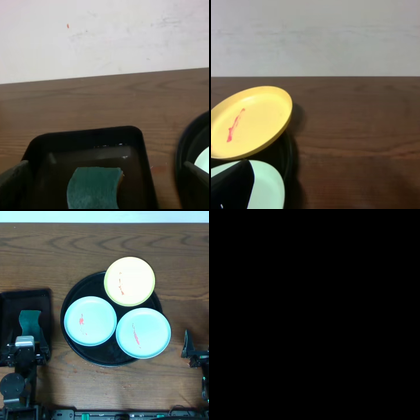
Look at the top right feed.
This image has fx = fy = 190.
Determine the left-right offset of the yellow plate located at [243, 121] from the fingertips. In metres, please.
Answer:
The side-to-side move that centers the gripper on the yellow plate located at [243, 121] is 0.195 metres left.
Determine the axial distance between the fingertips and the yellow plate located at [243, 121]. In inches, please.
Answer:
In the gripper's forward direction, the gap from the tips to the yellow plate located at [243, 121] measures 10.0 inches.
